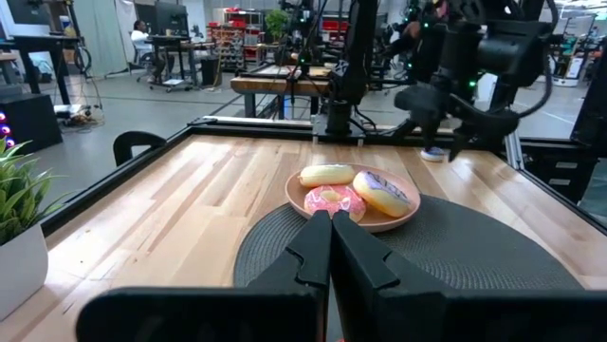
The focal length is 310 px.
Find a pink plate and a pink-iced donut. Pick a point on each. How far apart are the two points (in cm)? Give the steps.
Pink plate: at (376, 222), depth ≈ 39.7 cm
Pink-iced donut: at (332, 199), depth ≈ 40.2 cm
Difference across the image ≈ 6.4 cm
Depth difference = 40.2 - 39.7 = 0.5 cm
Distance = sqrt(difference across the image^2 + depth difference^2) = sqrt(6.4^2 + 0.5^2) = 6.4 cm
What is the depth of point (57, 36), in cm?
335.2
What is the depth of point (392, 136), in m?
0.731
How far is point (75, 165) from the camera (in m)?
2.384
